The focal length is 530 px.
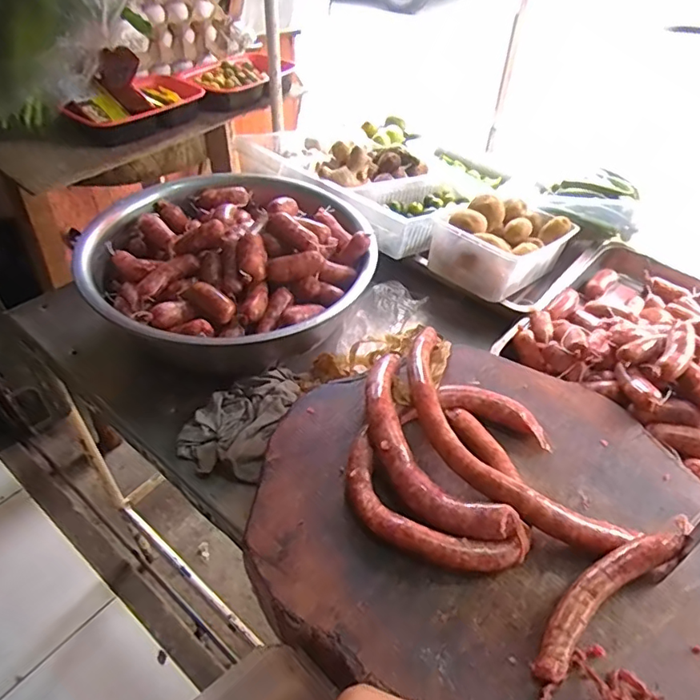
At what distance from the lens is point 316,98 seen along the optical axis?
71.17 inches

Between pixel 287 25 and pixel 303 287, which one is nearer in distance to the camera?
pixel 303 287

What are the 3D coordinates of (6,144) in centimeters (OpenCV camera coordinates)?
(-52.8, -31.7, 82.8)

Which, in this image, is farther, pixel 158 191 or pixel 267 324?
pixel 158 191

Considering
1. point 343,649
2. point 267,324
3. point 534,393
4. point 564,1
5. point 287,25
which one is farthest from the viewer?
point 564,1

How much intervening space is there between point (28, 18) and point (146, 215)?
291mm

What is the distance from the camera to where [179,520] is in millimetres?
1319

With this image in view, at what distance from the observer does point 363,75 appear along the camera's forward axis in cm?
187.4

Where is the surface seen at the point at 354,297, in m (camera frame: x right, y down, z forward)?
(0.007, -0.064, 0.643)

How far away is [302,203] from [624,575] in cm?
69.4

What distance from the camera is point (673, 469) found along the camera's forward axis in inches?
19.83

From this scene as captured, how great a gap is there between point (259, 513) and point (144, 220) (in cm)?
48.0

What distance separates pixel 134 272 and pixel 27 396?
0.92 meters

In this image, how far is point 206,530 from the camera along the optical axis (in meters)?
1.30

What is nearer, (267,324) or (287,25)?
(267,324)

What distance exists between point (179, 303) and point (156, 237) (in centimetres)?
17.4

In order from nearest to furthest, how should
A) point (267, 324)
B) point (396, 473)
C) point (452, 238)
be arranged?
point (396, 473), point (267, 324), point (452, 238)

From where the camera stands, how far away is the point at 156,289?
63.5 centimetres

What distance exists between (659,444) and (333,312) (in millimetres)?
372

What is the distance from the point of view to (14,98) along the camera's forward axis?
0.77 m

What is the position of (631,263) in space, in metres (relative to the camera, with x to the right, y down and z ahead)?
(0.472, -0.144, 0.870)

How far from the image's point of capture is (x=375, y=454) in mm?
477

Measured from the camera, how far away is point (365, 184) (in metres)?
0.85
